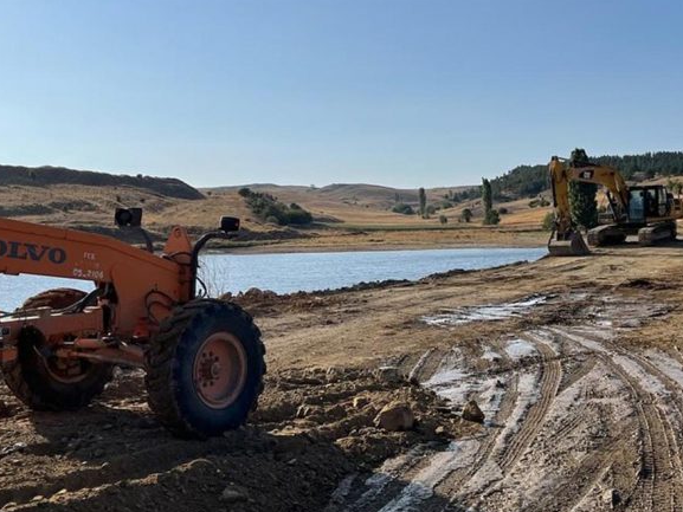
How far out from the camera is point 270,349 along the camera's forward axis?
40.4ft

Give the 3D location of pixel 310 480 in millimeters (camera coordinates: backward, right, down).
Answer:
(-5952, -215, 1568)

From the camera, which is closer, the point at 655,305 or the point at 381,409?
the point at 381,409

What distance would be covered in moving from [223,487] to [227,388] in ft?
4.21

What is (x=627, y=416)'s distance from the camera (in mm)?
7814

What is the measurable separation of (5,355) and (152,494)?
145 cm

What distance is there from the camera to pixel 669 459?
21.5ft

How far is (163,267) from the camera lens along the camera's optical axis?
7.05 meters

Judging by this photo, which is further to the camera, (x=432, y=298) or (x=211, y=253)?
(x=211, y=253)

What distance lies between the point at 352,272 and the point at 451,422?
998 inches

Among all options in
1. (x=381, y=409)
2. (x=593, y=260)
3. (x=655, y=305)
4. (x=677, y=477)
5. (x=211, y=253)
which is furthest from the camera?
(x=211, y=253)

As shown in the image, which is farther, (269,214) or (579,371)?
(269,214)

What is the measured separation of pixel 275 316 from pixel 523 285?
7.92m

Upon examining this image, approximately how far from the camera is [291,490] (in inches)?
226

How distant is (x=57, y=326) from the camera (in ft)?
21.0

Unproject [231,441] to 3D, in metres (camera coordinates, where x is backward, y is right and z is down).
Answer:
(-6.37, -0.82, 1.39)

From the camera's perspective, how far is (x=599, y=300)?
17.8m

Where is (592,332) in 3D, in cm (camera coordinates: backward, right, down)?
(-1318, 386, 118)

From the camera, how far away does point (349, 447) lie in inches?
261

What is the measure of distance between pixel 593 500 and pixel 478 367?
483 cm

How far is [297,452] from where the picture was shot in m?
6.42

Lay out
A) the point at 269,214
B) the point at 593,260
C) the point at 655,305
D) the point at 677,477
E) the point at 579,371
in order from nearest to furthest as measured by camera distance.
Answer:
the point at 677,477 < the point at 579,371 < the point at 655,305 < the point at 593,260 < the point at 269,214

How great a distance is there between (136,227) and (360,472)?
2.69m
